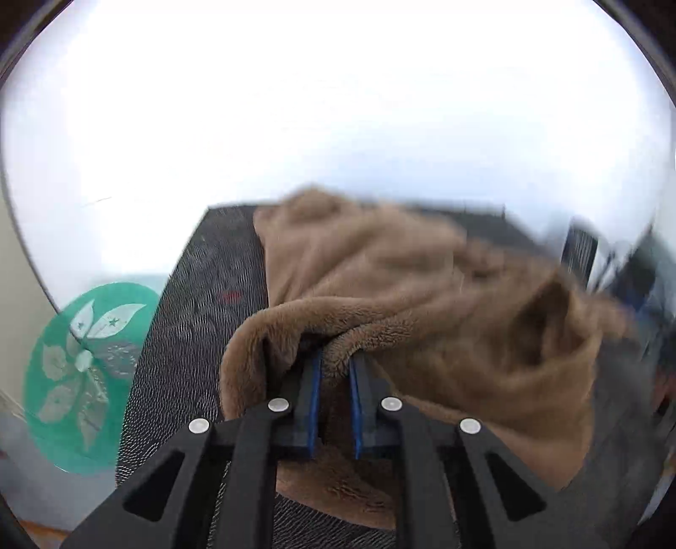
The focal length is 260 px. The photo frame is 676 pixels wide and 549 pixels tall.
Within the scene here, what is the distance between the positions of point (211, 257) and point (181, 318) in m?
0.127

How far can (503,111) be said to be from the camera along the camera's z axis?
446 millimetres

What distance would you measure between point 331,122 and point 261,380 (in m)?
0.519

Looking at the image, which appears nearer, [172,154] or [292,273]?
[292,273]

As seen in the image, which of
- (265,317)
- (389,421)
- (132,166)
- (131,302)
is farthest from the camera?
(131,302)

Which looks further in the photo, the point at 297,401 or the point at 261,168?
the point at 261,168

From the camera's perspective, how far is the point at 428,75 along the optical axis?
0.391m

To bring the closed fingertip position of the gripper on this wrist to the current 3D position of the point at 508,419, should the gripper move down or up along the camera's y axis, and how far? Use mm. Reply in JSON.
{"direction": "down", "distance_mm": 65}

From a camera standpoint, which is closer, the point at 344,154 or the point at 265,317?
the point at 265,317

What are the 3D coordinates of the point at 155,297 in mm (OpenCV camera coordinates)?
(-440, 21, 532)

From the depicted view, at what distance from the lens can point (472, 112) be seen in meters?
0.453

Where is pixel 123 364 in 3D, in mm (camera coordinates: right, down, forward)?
(-424, 152, 379)

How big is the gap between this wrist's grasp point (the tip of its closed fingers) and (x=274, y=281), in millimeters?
144

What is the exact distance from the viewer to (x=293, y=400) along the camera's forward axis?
8.0cm

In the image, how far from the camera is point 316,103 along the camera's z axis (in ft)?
1.378

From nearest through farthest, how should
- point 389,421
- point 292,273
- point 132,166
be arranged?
point 389,421
point 292,273
point 132,166

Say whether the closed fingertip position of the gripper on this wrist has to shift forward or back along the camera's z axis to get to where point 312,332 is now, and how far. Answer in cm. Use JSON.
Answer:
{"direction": "back", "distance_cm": 2.5}

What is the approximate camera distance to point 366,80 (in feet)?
1.299

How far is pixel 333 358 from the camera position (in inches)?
4.09

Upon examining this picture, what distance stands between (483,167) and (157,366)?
77.7 cm

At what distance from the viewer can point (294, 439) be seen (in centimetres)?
6.4

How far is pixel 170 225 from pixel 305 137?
375 mm

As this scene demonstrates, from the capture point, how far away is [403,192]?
0.585m

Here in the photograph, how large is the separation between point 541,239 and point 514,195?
30.7 cm

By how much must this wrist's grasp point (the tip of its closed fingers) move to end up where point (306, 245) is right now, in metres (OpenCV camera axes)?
(-0.028, -0.080, 0.133)

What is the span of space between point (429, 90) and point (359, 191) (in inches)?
11.74

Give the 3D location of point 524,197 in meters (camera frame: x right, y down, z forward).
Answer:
(0.611, -0.294, 0.631)
